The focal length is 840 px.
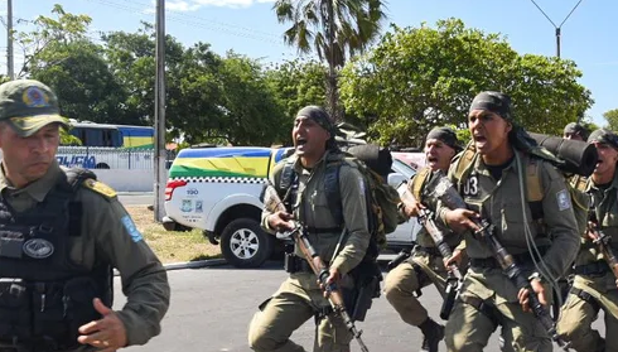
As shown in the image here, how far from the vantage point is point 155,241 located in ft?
53.6

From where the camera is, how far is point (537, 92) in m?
26.5

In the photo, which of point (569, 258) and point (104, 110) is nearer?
point (569, 258)

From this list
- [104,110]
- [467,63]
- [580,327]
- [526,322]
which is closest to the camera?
[526,322]

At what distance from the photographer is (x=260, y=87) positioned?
5170 cm

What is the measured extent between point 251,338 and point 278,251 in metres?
9.20

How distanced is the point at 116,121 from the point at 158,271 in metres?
48.3

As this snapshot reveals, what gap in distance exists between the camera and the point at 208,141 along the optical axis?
49.1m

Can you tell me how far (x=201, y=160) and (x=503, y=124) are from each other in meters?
10.2

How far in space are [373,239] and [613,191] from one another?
187 centimetres

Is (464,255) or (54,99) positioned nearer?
(54,99)

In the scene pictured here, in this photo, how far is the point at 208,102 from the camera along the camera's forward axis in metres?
48.8

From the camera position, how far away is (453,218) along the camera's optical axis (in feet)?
14.1

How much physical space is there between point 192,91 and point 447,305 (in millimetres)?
44098

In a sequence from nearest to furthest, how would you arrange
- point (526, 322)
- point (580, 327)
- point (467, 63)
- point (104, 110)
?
point (526, 322) → point (580, 327) → point (467, 63) → point (104, 110)

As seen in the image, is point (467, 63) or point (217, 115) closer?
point (467, 63)

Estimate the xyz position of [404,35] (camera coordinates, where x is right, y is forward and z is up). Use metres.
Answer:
(3.06, 26.85, 4.46)

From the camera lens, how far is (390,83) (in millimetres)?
26869

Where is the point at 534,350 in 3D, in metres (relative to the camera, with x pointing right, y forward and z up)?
(1.09, 3.95, -0.84)

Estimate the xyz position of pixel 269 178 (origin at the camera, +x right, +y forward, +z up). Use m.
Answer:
(-0.24, 5.25, -0.02)

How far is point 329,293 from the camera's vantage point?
173 inches

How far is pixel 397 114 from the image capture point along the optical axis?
27.3m

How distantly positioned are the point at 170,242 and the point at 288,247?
11.8m
